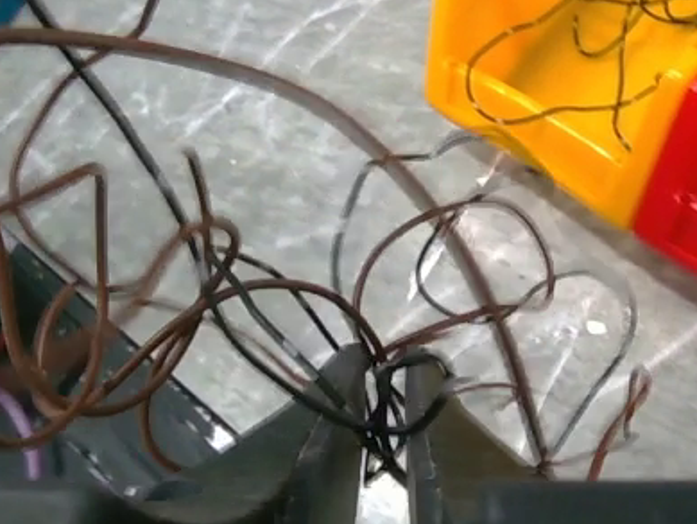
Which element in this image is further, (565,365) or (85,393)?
(85,393)

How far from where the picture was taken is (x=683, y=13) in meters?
0.318

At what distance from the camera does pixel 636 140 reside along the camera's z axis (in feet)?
0.825

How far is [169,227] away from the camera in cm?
43.1

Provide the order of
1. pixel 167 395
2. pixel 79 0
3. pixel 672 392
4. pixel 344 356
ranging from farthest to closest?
1. pixel 79 0
2. pixel 167 395
3. pixel 672 392
4. pixel 344 356

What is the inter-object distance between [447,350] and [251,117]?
0.645 ft

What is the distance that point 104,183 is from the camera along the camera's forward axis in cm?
46.4

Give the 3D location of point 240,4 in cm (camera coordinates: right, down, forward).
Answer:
(-7.0, -16.8, 47.0)

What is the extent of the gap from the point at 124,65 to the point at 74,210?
11.0 centimetres

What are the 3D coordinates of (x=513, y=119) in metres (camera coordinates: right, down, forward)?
(0.070, -0.060, 0.296)

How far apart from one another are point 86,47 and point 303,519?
0.531 meters

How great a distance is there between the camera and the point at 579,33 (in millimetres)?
341

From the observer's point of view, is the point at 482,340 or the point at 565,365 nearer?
the point at 565,365

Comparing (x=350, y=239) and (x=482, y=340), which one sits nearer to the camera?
(x=482, y=340)

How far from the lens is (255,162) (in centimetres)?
41.6

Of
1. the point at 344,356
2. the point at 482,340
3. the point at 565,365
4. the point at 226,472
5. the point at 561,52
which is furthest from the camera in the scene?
the point at 561,52

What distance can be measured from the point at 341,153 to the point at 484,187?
0.290ft

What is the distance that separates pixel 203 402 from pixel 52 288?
15.0 cm

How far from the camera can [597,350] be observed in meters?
0.288

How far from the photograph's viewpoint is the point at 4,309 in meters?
0.450

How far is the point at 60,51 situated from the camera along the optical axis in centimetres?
54.9

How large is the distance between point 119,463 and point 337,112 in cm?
22.5

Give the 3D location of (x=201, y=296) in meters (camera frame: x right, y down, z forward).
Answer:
(-0.079, 0.019, 0.391)
